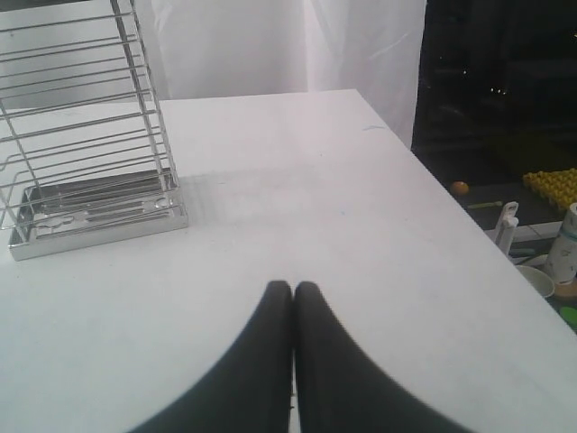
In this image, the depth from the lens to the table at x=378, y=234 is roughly 0.422 metres.
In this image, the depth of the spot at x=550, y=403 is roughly 0.278 metres.
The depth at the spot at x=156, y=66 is 0.732 metres.
